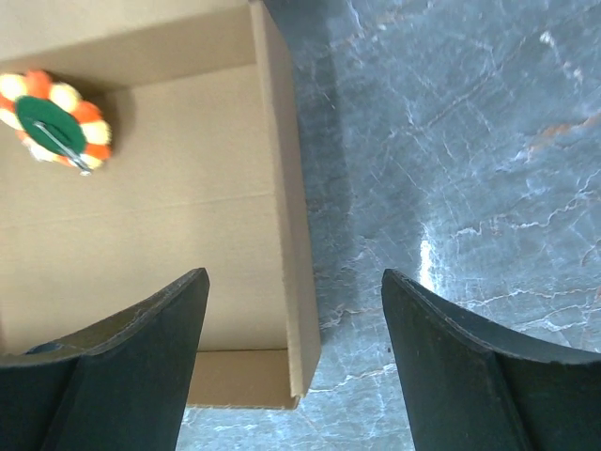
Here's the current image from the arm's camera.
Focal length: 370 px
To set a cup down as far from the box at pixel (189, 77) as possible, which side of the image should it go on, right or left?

right

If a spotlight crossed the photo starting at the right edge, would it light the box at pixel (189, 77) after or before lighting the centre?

after

